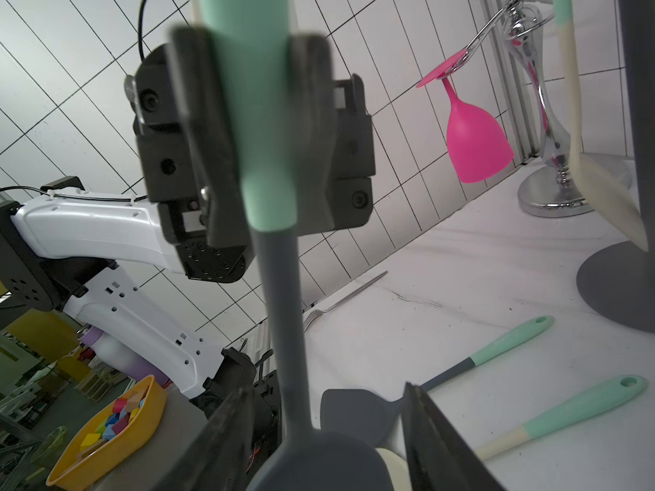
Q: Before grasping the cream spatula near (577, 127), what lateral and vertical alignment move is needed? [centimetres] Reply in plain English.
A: For a straight-on approach to the cream spatula near (577, 127), shift the end effector 23.0 centimeters right and 6.6 centimeters up.
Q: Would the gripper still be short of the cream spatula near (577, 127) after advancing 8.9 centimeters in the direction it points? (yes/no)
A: Yes
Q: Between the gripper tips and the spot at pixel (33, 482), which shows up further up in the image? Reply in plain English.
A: The gripper tips are further up in the image.
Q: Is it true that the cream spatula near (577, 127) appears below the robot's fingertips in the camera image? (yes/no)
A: No.
